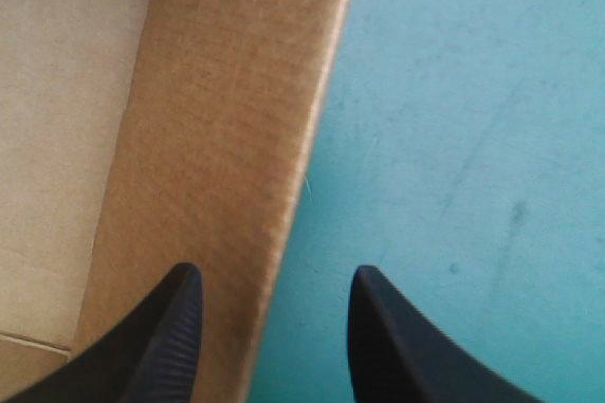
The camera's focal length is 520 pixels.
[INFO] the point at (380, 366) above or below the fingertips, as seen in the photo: Below.
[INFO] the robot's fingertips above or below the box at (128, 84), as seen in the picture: Below.
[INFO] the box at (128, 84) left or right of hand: Left.
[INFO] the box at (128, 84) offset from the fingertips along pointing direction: 5in.
